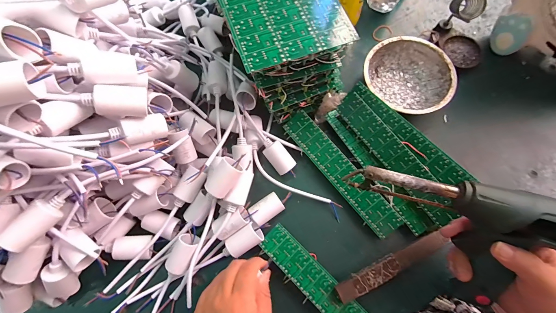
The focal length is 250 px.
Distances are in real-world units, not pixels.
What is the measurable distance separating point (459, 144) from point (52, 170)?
49.9 cm

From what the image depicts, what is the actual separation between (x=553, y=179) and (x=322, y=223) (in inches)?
12.91

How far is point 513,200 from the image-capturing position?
21.4 centimetres

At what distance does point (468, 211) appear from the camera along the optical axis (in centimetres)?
23.2

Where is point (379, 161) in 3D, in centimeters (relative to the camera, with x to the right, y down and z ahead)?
(14.1, 0.8, 34.5)

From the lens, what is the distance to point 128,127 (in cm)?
25.2

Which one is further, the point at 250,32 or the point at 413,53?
the point at 413,53

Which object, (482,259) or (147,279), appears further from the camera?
(147,279)

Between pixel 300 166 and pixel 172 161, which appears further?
pixel 300 166

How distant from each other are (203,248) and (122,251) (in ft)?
0.34

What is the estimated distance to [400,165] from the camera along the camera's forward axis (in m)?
0.33

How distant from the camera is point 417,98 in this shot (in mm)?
391

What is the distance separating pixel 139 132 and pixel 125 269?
186mm

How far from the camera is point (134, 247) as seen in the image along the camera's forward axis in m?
0.32

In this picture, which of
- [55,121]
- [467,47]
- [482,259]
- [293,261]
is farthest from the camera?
[467,47]

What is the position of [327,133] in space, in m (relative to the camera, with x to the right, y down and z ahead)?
(0.077, -0.036, 0.388)

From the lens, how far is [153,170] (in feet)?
0.94

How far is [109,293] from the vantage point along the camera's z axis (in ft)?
1.02

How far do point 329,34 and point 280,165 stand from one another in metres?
0.17

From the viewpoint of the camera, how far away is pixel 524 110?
1.243 feet

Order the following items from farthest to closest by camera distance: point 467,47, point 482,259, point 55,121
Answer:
point 467,47 > point 482,259 > point 55,121

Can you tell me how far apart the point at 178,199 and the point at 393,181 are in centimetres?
25.2

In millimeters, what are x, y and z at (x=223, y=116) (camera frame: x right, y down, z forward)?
(-77, -57, 355)
